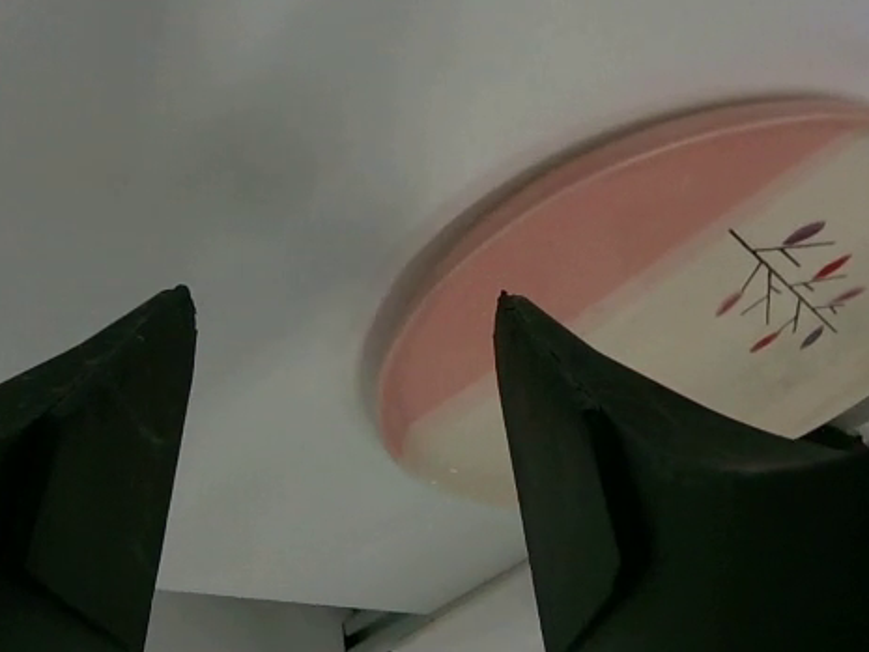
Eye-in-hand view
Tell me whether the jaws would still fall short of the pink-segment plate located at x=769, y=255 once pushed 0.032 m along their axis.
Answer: Yes
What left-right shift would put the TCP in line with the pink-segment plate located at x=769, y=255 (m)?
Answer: 0.130 m right
